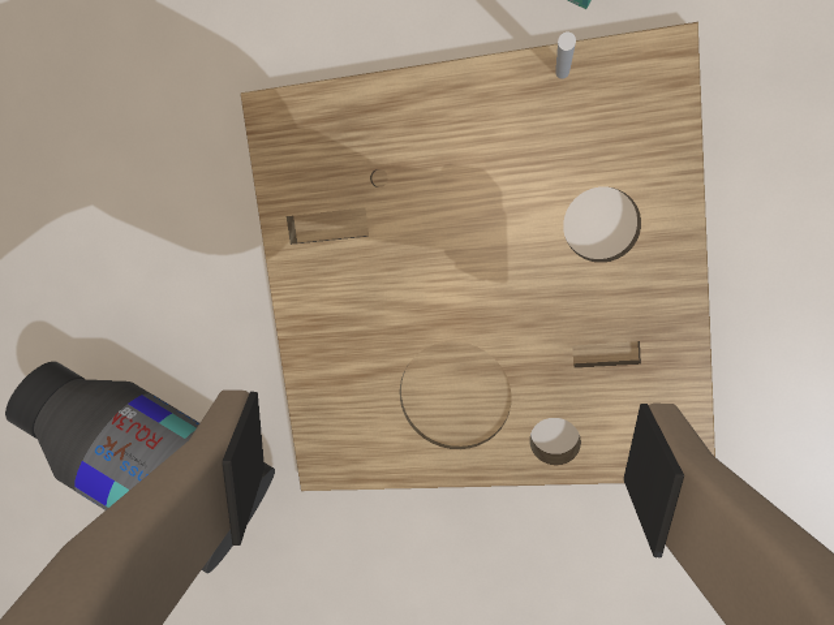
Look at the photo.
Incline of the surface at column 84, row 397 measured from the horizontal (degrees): 63
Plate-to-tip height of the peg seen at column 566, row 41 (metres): 0.053
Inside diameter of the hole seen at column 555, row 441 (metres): 0.019
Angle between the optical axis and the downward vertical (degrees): 15
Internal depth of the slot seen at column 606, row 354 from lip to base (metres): 0.006
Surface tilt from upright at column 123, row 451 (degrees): 57
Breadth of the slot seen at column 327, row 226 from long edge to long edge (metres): 0.011
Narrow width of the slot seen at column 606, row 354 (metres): 0.009
